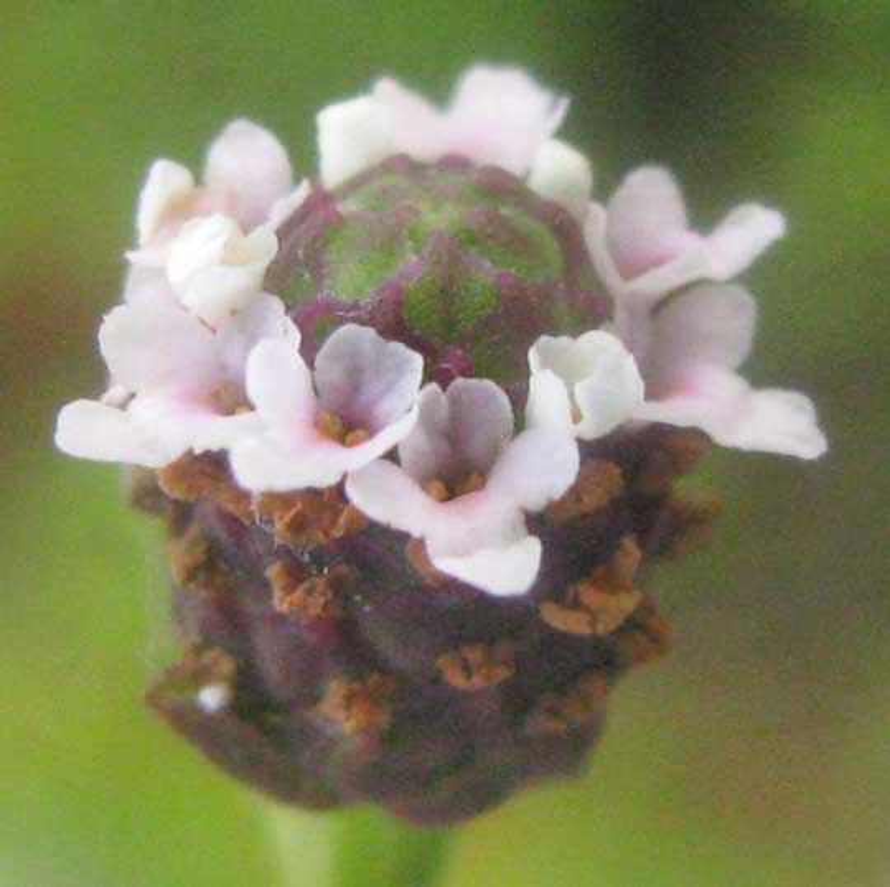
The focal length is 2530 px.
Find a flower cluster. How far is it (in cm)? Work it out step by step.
Location: (426, 409)
Endpoints: (221, 759), (564, 99)
Apparent size = sqrt((564 - 221)**2 + (759 - 99)**2) = 744 px
Physical size ~ 1.0 cm
Depth = focal length * physical size / apparent size = 2530 * 1.0 / 744 = 3.4 cm
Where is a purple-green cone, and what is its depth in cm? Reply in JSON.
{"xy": [371, 594], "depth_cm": 3.5}
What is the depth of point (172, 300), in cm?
3.6
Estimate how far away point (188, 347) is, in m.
0.035
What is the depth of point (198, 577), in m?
0.036
